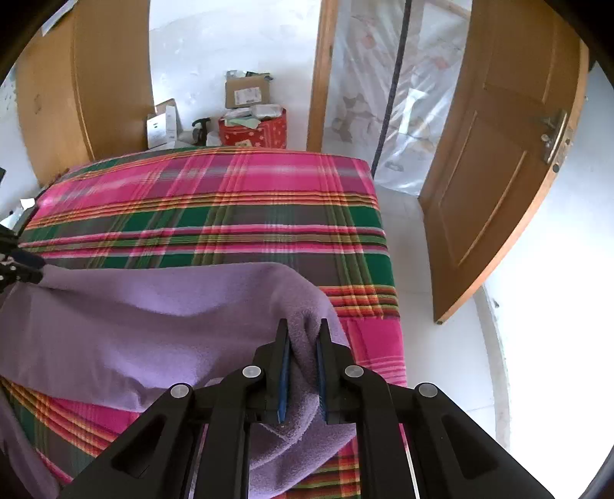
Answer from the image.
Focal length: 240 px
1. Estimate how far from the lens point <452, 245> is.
Maybe 98.2 cm.
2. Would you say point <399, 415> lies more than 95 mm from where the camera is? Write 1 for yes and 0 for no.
0
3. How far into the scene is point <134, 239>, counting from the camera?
Around 21.7 cm.
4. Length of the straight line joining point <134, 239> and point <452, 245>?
Roughly 118.4 cm in a straight line.
